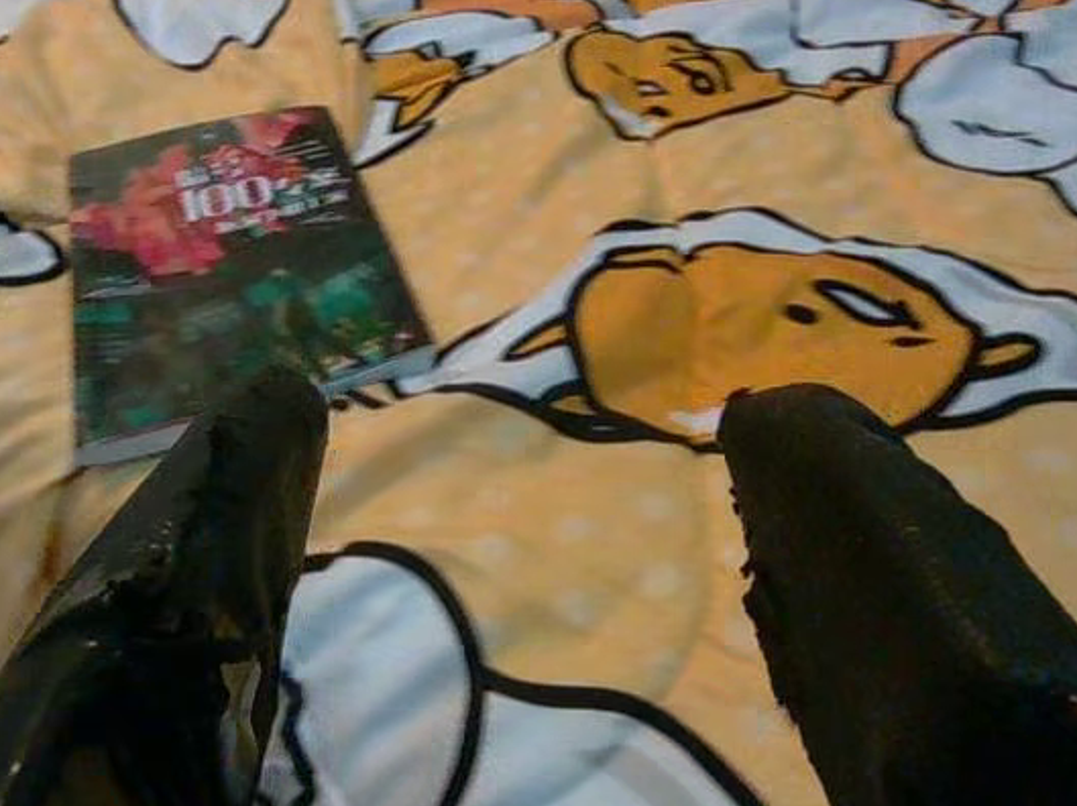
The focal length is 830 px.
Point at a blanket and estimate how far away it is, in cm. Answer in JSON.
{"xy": [701, 133], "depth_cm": 41.9}
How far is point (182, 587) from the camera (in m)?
0.064
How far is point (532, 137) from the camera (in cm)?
42.8
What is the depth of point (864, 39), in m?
0.484
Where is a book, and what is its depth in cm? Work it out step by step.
Pixel: (231, 251)
Edges: (73, 316), (377, 223)
Span in the image = √((377 − 73)² + (316 − 223)²) = 318 px
Physical span ≈ 13.8 cm
Depth = focal length × physical span ÷ span in the image = 830 × 13.8 ÷ 318 = 36.0 cm
